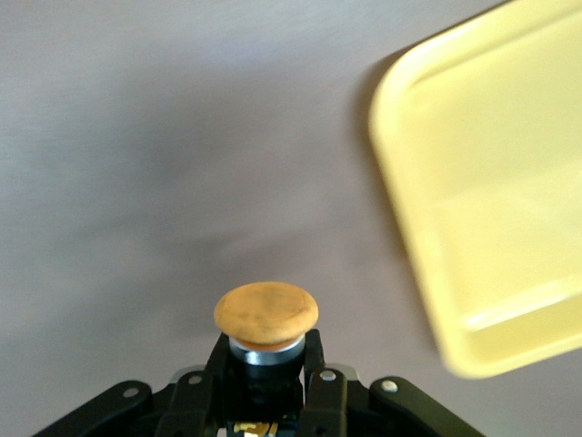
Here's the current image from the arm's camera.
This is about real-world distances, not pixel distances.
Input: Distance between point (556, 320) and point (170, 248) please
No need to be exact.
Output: That's roughly 0.31 metres.
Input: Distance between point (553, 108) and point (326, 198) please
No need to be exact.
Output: That's roughly 0.16 metres.
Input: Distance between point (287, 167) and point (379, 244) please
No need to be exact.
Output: That's roughly 0.09 metres.
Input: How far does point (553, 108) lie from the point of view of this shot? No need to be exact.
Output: The camera is 0.22 metres from point (553, 108).
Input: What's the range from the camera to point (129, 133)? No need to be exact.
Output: I'd say 0.21 metres.
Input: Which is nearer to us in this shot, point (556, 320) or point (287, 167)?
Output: point (287, 167)
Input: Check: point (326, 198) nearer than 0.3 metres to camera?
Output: Yes
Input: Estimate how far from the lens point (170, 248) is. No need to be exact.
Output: I'd say 0.24 metres.
